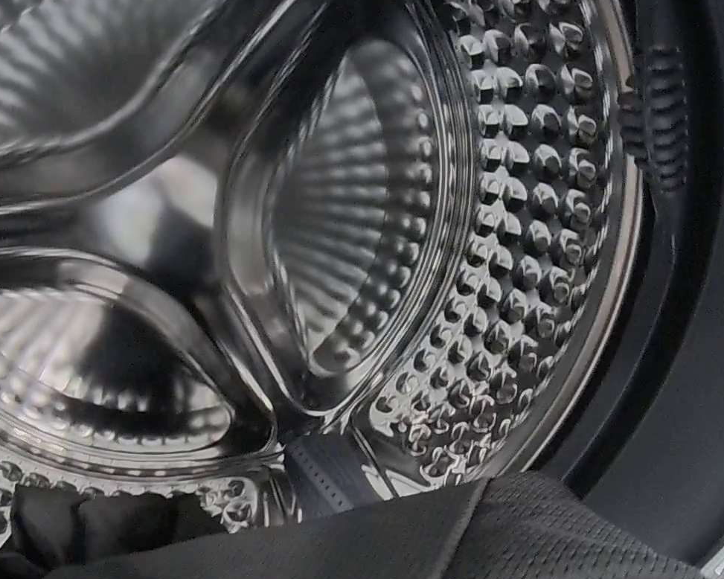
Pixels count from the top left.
Quick sanity check: the drum at <172, 199> more than 60 centimetres out from the camera?

No.

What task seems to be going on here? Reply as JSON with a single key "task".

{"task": "loading or unloading laundry in a washing machine"}

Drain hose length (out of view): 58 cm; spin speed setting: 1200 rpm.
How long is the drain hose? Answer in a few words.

58 cm

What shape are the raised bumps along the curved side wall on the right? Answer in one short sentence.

They are small, rounded knobs set in rows.

Is it the case that the surface at <147, 405> lies farther from the camera than the surface at <149, 54>?

Yes.

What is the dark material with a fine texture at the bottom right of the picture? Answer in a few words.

A piece of dark fabric.

